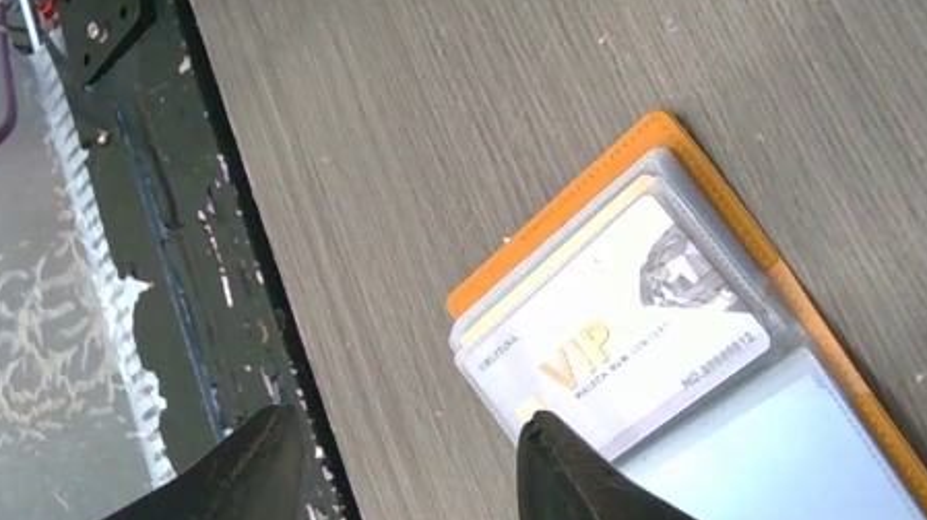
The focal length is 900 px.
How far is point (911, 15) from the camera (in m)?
0.225
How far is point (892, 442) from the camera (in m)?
0.226
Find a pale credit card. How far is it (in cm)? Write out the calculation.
Pixel: (610, 349)
Endpoints: (550, 267), (667, 419)
Size in pixels = √((667 - 550)² + (419 - 267)²) = 192 px
Real size ≈ 5.6 cm
Distance = focal length × real size / size in pixels = 900 × 5.6 / 192 = 26.2 cm
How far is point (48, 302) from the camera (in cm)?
51.8
